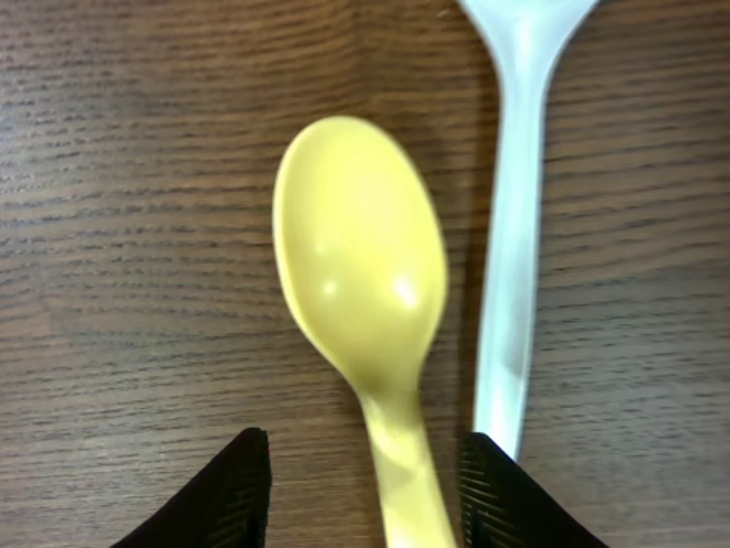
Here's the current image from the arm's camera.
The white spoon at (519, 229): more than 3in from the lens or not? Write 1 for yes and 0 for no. 1
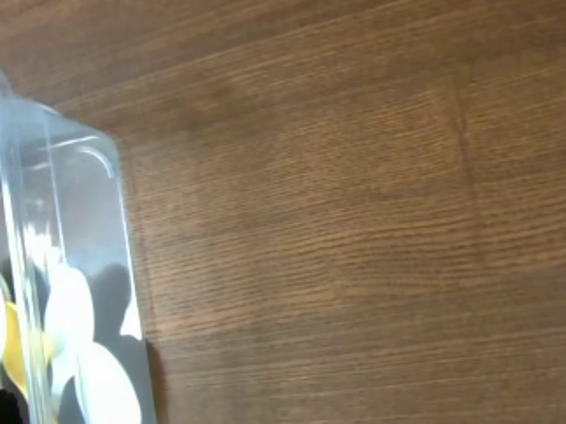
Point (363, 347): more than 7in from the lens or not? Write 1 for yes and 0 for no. 1
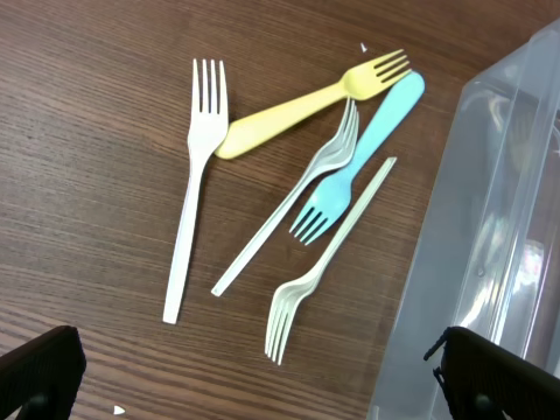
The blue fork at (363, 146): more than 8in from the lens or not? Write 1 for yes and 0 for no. 1
